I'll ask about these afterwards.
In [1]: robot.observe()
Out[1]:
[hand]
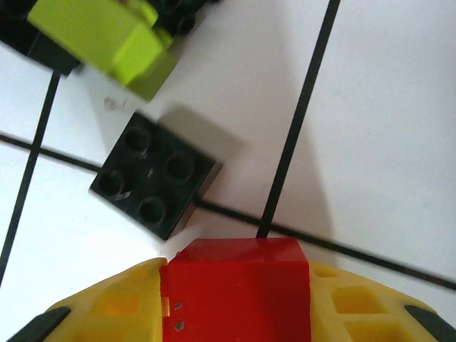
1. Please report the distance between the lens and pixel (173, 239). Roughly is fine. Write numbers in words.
four inches
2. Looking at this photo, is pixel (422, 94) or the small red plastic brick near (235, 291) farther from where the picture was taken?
pixel (422, 94)
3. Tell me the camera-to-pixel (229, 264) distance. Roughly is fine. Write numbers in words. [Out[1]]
three inches
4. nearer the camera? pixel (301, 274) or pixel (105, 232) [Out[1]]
pixel (301, 274)
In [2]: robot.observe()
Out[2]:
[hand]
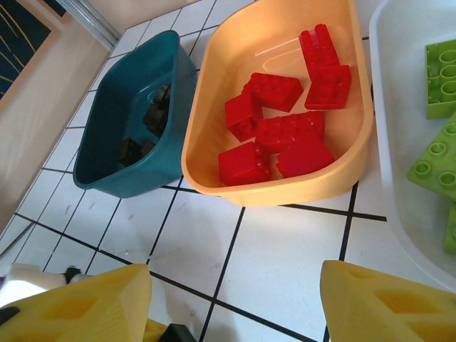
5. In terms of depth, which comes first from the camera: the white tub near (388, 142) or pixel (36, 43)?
the white tub near (388, 142)
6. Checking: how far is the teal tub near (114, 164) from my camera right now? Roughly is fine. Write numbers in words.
sixteen inches
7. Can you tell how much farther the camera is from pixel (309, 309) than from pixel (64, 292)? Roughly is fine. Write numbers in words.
five inches
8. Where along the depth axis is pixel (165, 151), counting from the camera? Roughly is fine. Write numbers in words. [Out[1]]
four inches
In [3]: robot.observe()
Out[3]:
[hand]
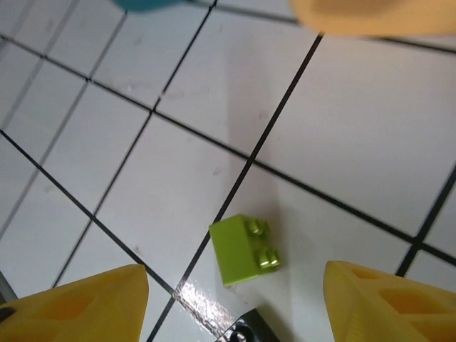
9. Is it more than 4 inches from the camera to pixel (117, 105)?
yes
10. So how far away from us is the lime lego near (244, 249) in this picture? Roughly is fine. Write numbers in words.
five inches
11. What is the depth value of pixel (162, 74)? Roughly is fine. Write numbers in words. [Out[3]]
nine inches
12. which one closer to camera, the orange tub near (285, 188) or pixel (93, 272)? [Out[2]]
the orange tub near (285, 188)
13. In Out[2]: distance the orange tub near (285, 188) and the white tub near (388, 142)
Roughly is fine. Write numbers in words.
three inches
